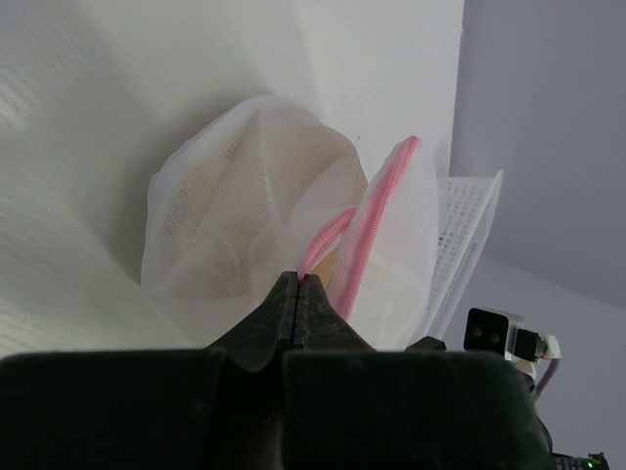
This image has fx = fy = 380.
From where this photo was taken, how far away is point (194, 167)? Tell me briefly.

The range from the camera to point (194, 167) is 0.201 metres.

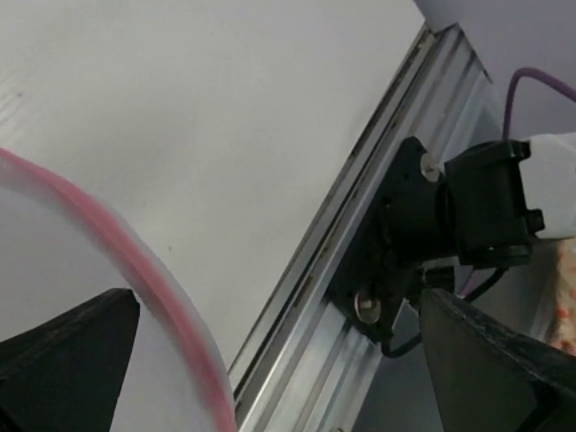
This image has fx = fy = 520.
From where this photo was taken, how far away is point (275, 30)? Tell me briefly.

The range from the camera to point (275, 30) is 0.418 metres.

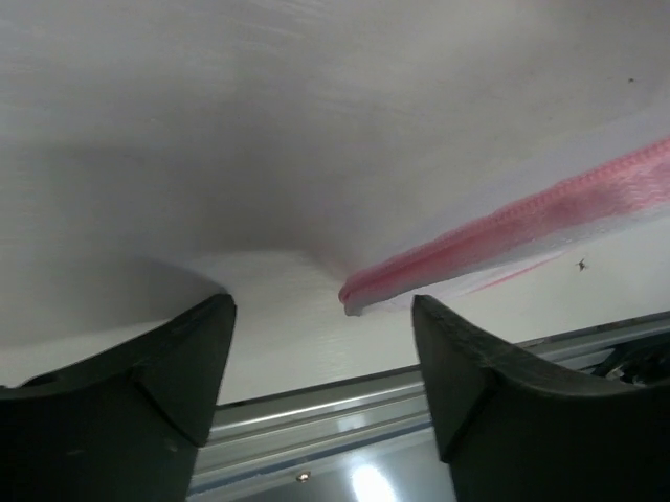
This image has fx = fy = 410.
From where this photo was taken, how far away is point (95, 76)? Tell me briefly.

The range from the camera to point (95, 76) is 0.090 metres.

